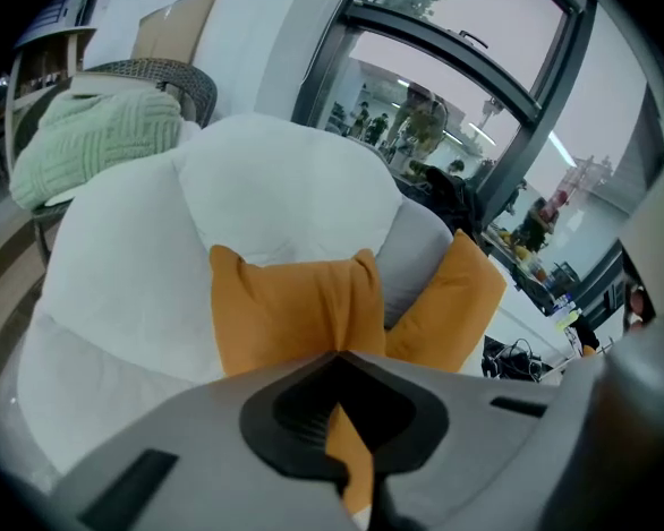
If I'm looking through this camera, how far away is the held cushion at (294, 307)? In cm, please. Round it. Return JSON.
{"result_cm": 12}

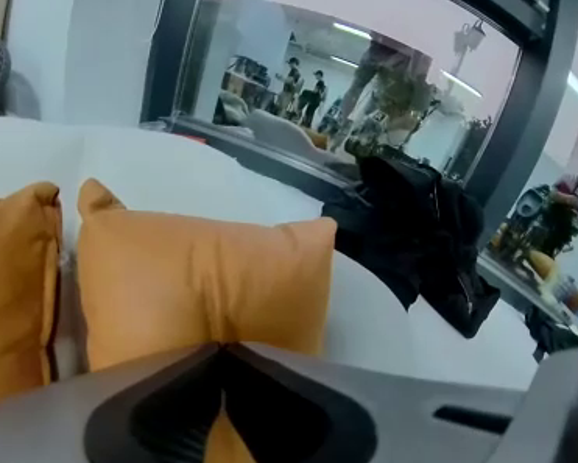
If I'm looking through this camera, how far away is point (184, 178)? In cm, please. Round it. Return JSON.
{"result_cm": 22}

